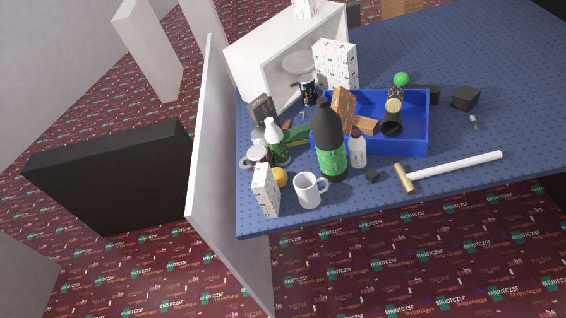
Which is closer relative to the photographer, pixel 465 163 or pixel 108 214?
pixel 465 163

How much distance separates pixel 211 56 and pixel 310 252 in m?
1.13

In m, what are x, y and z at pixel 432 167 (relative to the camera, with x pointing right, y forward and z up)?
(0.455, 0.992, -0.026)

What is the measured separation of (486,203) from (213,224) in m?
1.46

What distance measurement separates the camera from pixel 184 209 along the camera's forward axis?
80.00 inches

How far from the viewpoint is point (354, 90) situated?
4.060ft

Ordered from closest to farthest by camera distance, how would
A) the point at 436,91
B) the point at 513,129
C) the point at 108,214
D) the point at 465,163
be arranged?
the point at 465,163
the point at 513,129
the point at 436,91
the point at 108,214

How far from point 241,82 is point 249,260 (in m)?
0.75

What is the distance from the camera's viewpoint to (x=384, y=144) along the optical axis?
1.06 meters

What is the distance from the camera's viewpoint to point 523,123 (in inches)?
41.39

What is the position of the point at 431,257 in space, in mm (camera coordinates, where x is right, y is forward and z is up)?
(731, 1602, -486)

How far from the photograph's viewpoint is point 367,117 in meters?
1.23

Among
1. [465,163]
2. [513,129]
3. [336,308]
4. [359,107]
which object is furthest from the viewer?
[336,308]

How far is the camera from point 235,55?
1258 mm

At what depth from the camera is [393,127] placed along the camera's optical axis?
45.36 inches

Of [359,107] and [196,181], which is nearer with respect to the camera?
[196,181]

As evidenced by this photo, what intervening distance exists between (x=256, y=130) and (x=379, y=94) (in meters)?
0.48

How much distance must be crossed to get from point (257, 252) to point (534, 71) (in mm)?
1335

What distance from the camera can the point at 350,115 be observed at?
1.17 meters

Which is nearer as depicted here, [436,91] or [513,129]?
[513,129]

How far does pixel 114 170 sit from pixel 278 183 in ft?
3.59

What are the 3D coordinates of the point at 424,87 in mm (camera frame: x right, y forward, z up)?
(515, 1184, 261)

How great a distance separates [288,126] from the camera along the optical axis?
1.28m
